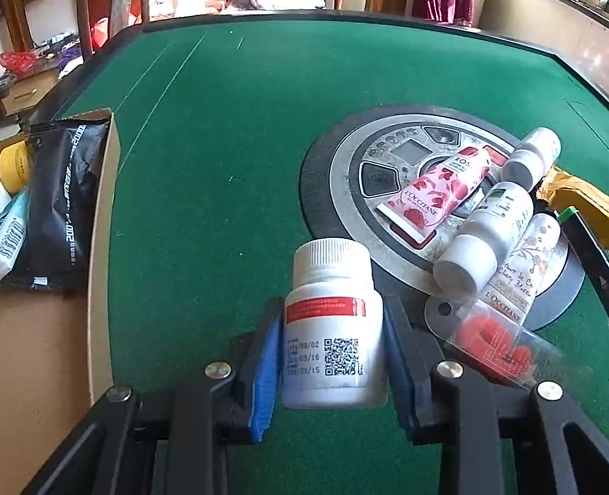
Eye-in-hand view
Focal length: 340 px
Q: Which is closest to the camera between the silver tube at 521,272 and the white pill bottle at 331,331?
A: the white pill bottle
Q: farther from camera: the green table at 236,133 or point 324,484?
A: the green table at 236,133
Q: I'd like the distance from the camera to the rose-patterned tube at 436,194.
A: 7.9 inches
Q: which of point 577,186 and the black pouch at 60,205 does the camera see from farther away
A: point 577,186
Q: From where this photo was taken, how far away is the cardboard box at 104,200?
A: 7.1 inches
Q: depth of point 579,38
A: 33.9 inches
